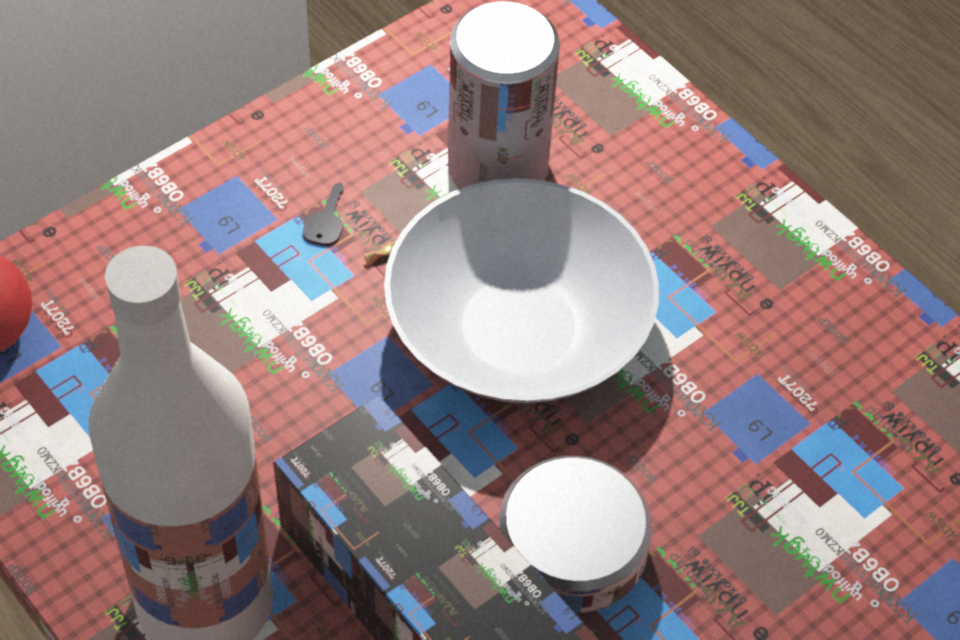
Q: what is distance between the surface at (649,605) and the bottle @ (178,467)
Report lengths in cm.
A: 31.1
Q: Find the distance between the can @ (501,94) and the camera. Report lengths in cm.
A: 112.1
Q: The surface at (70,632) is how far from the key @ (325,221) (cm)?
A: 31.2
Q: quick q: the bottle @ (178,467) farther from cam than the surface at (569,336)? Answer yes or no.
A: no
